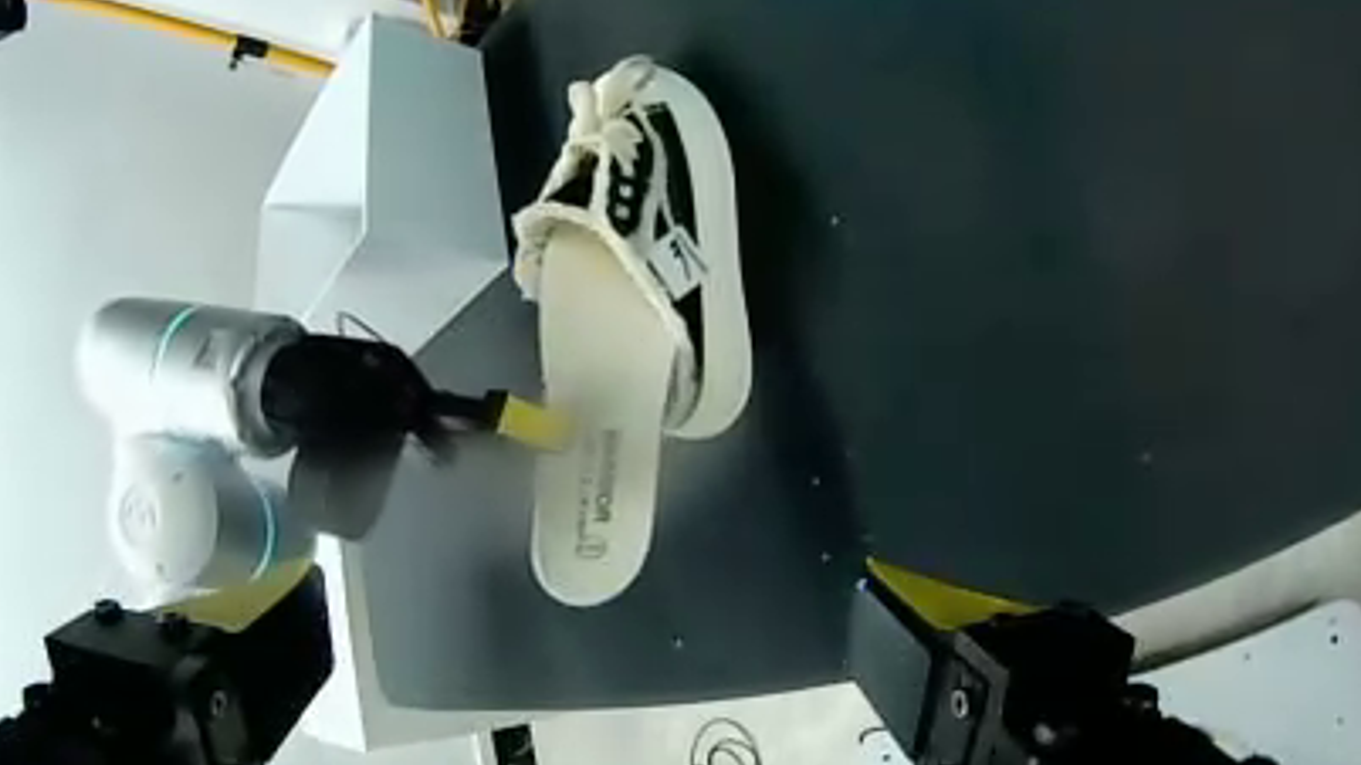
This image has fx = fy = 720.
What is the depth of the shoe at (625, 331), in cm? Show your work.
Actual size ≈ 12.2 cm
Opposite edges: (539, 331), (749, 331)
Size in pixels = 749 - 539 = 210 px
Distance from the camera = focal length × actual size / size in pixels = 720 × 12.2 / 210 = 41.8 cm
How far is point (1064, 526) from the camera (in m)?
0.261
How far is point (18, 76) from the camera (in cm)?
142.2
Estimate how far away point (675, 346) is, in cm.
39.2
